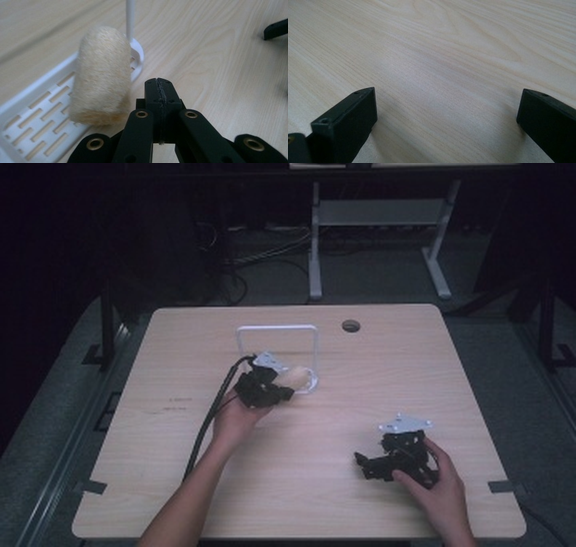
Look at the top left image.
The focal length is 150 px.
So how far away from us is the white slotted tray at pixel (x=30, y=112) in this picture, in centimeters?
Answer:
13.9 cm
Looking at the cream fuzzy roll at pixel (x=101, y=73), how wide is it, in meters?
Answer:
0.047 m
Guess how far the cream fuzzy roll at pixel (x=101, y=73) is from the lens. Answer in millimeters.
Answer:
117 mm
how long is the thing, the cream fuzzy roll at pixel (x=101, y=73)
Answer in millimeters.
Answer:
89 mm
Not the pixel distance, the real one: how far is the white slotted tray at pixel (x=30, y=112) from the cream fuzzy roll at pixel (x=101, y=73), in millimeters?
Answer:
85 mm
